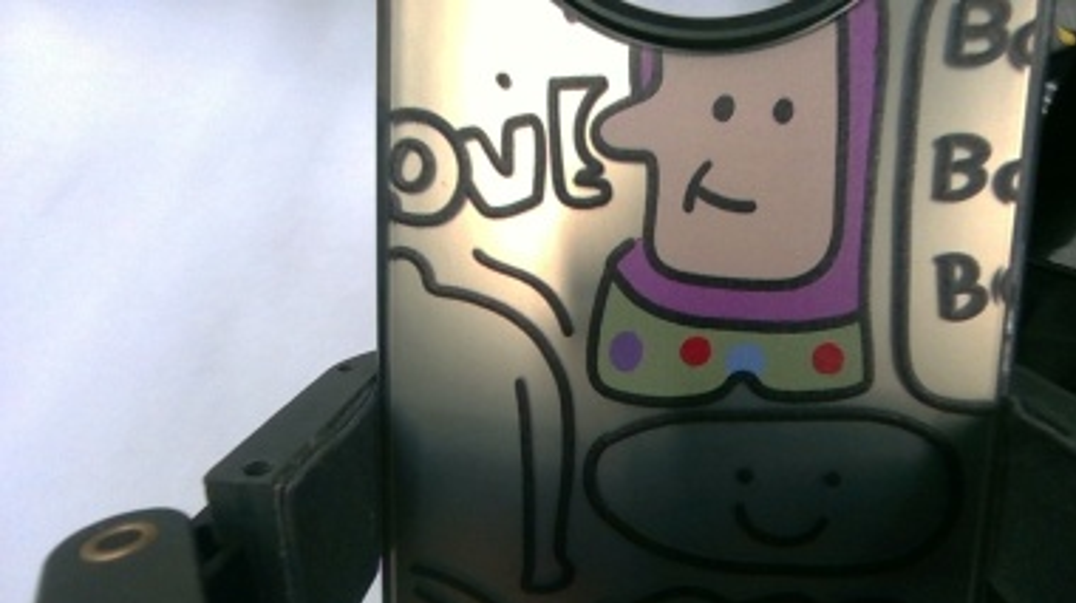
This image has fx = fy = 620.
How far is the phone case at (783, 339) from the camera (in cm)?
7.4
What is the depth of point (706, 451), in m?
0.075
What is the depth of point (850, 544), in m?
0.075
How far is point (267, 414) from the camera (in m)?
0.175
